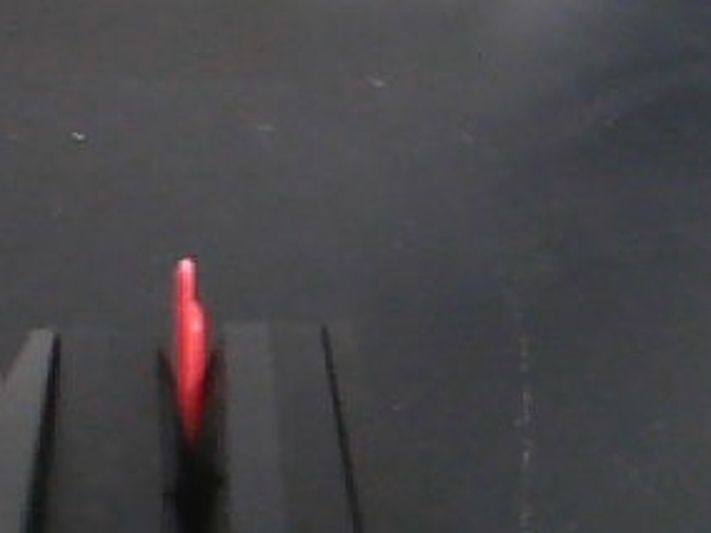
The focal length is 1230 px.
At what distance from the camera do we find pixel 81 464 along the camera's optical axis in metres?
0.095

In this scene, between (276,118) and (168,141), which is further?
(276,118)

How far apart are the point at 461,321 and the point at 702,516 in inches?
2.96

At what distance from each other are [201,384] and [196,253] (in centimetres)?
22.7

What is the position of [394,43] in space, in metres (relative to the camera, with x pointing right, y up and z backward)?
(0.016, 0.086, -0.476)

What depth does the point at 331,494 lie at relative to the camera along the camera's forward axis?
9.3cm

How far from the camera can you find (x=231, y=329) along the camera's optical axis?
108mm

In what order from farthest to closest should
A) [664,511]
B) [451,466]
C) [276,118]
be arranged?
[276,118] → [664,511] → [451,466]

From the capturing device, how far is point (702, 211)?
47.4cm

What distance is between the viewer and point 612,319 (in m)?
0.391

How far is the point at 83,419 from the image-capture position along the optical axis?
0.099 m

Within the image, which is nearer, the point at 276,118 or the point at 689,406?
the point at 689,406

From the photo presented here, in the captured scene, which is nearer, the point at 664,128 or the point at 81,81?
the point at 81,81

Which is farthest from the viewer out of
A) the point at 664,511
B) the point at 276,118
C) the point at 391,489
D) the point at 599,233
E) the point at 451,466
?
the point at 599,233

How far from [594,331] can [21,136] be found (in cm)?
17.6

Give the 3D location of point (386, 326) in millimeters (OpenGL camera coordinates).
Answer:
(8, -16, -340)

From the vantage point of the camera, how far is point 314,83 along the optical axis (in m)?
0.426

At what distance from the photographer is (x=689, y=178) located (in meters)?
0.492

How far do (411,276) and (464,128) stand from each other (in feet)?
0.334

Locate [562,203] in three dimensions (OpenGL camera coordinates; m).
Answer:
(0.069, 0.022, -0.434)

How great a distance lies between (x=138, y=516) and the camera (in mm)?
90

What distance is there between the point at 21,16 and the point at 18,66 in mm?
29

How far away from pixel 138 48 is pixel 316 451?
31.6 centimetres
